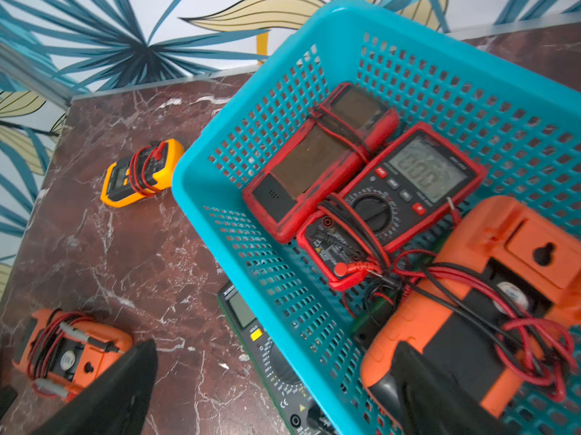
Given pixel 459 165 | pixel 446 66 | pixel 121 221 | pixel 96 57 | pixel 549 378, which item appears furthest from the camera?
pixel 96 57

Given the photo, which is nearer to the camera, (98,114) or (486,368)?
(486,368)

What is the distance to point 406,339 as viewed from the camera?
0.588 ft

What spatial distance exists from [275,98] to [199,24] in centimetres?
21.9

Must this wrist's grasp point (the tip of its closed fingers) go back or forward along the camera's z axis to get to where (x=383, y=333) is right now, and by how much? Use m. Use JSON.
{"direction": "forward", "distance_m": 0.096}

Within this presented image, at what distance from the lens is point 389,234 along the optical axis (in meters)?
0.23

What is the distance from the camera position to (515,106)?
0.669 ft

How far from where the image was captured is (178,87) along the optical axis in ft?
1.42

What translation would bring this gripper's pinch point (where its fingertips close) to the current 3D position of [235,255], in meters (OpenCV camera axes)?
(-0.042, -0.018, 0.120)

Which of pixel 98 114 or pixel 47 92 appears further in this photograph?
pixel 47 92

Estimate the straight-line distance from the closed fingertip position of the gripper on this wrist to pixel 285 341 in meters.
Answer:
0.09

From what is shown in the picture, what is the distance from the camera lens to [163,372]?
0.31 metres

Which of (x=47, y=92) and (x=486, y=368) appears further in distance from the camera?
(x=47, y=92)

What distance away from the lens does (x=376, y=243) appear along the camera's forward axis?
0.22 metres

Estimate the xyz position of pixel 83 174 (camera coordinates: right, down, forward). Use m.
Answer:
(-0.401, -0.078, 0.438)

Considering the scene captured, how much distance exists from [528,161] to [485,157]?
0.098ft

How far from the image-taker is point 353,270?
0.21 m

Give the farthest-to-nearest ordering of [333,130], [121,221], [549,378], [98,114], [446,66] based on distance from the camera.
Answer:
[98,114]
[121,221]
[333,130]
[446,66]
[549,378]

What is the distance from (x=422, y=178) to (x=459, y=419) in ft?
0.70

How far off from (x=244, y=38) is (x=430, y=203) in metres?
0.36

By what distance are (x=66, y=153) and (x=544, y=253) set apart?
712mm

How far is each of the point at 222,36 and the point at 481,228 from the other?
42.0cm

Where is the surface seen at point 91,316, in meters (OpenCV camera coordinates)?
(-0.307, 0.142, 0.354)

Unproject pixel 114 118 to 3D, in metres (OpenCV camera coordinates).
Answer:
(-0.351, -0.185, 0.456)

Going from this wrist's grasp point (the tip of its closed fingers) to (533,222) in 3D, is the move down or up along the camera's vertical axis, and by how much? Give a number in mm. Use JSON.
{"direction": "up", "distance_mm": 46}

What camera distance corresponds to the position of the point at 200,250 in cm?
33.9

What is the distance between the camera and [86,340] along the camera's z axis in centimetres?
29.6
